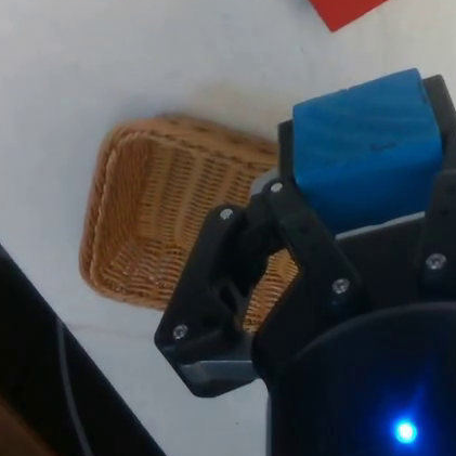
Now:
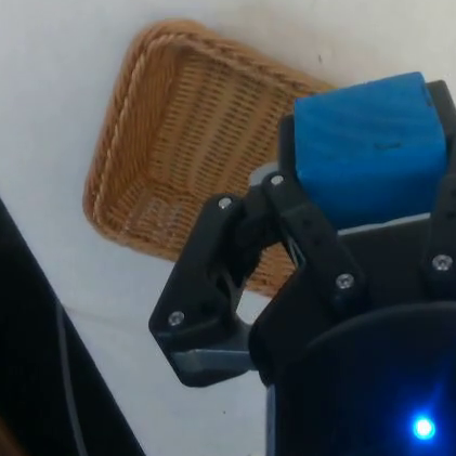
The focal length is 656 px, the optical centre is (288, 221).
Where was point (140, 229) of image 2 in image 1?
[134, 285]
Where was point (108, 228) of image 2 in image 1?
[105, 287]
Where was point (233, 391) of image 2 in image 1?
[242, 405]
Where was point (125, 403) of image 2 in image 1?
[146, 420]
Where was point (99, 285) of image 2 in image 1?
[108, 324]
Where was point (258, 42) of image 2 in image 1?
[220, 118]
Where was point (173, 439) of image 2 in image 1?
[194, 447]
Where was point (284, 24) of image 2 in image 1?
[241, 101]
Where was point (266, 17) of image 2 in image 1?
[225, 97]
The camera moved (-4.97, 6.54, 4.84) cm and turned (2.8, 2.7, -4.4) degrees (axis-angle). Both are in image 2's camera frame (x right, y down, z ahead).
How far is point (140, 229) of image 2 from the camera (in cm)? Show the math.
Match in image 1: (134, 285)
Lens distortion: small
With the camera's turn undone = (134, 285) rotated by (-2.8, -2.7, 4.4) degrees = (94, 305)
Disparity in y = 305 - 229 = 76 px
Pixels from centre = 305 - 221 = 84 px
Depth = (focal length * move down - pixels from centre * move ahead) / disparity = (656 * 6.54 - 84 * 4.84) / 76 = (4290.24 - 406.56) / 76 = 3883.68 / 76 = 51.1 cm
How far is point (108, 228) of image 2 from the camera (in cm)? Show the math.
Match in image 1: (105, 287)
Lens distortion: small
With the camera's turn undone = (105, 287) rotated by (-2.8, -2.7, 4.4) degrees = (64, 305)
Disparity in y = 305 - 228 = 77 px
Pixels from centre = 305 - 221 = 84 px
Depth = (focal length * move down - pixels from centre * move ahead) / disparity = (656 * 6.54 - 84 * 4.84) / 77 = (4290.24 - 406.56) / 77 = 3883.68 / 77 = 50.4 cm
